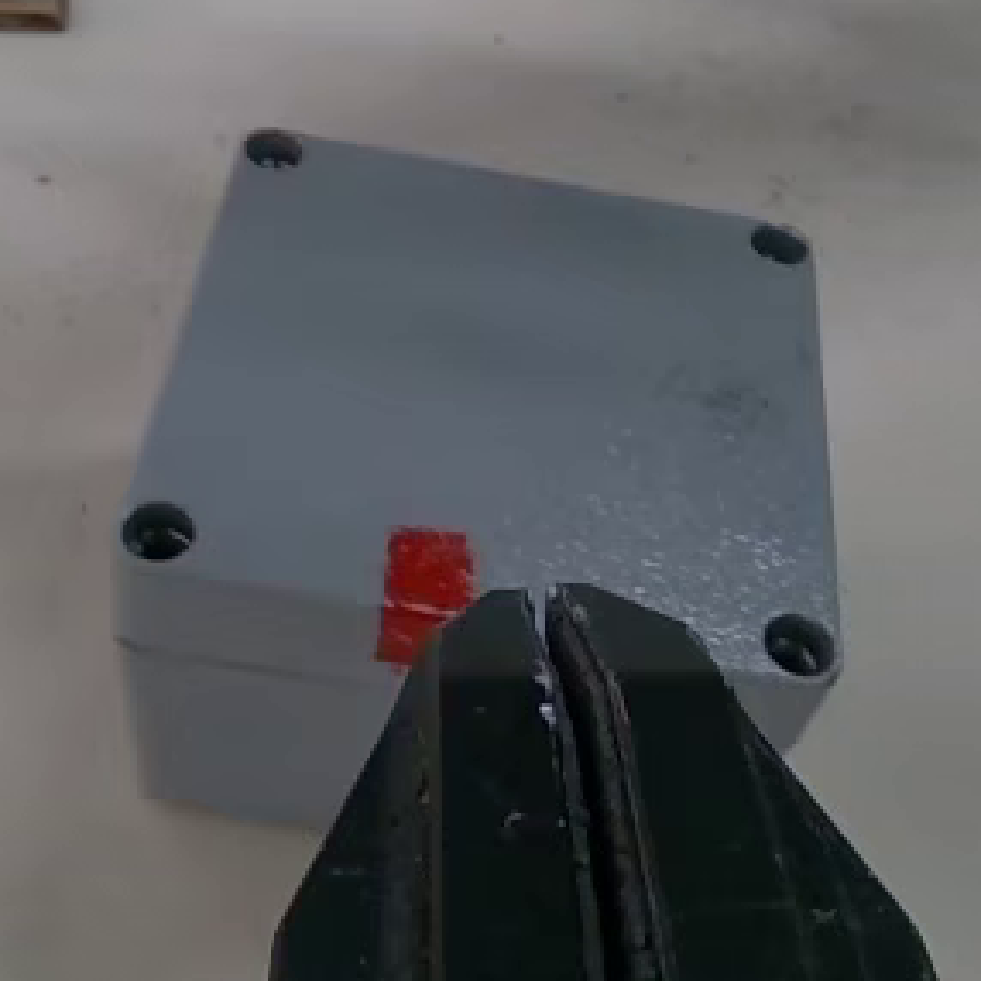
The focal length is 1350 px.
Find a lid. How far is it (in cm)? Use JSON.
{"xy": [495, 372], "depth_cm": 15.6}
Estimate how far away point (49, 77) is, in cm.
25.9
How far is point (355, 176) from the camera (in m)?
0.174
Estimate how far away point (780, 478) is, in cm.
15.2
